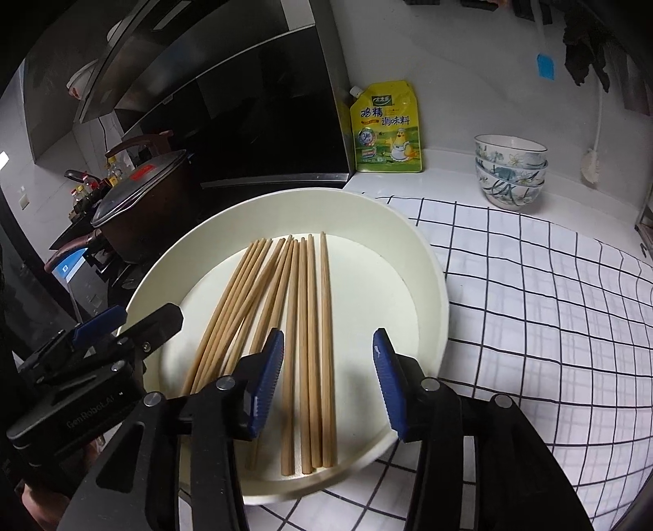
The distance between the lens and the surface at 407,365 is 9.0 centimeters.
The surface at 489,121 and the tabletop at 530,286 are 30.0 centimeters apart.
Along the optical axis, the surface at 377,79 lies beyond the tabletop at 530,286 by 13.0 centimeters.
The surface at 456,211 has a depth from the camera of 29.6 centimeters.
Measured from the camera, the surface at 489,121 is 30.3 centimeters away.
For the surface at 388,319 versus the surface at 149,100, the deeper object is the surface at 149,100.
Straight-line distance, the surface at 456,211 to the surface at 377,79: 28.5 centimeters.
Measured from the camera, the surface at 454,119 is 33.5 centimeters away.
